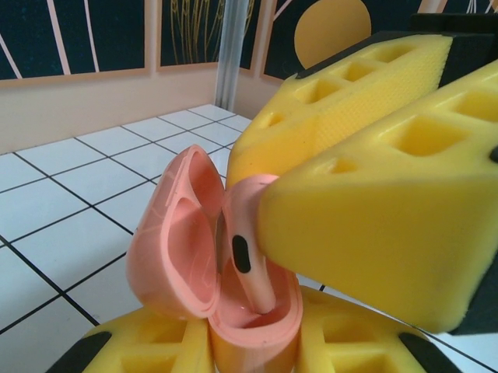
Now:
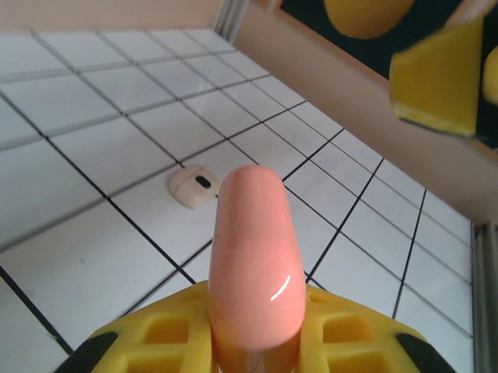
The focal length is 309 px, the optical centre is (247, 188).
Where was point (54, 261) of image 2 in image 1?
[111, 289]
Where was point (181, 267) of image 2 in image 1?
hidden
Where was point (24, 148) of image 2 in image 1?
[79, 215]
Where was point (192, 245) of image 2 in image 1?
hidden
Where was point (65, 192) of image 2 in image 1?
[113, 240]
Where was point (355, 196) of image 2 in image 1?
hidden
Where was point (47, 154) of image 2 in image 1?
[96, 216]
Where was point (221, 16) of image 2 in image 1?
[218, 92]
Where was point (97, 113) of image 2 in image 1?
[129, 182]
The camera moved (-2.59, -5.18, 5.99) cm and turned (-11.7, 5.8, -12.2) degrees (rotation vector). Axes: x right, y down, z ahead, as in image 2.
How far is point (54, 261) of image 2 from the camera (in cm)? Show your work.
Match in image 1: (111, 289)
Lens distortion: small
Without the rotation = (111, 289) rotated by (11.7, -5.8, 12.2) degrees = (65, 192)
Shift in y = 192 − 261 = -69 px
Pixels from centre = 192 − 188 = 4 px
Depth = (focal length × move down − pixels from centre × move ahead) ÷ shift = (309 × (-5.18) − 4 × 5.99) ÷ (-69) = (-1600.62 − 23.96) ÷ (-69) = -1624.58 ÷ (-69) = 23.5 cm
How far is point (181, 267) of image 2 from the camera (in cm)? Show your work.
Match in image 1: hidden, so can't triangulate
Depth by eye ≈ 27.9 cm
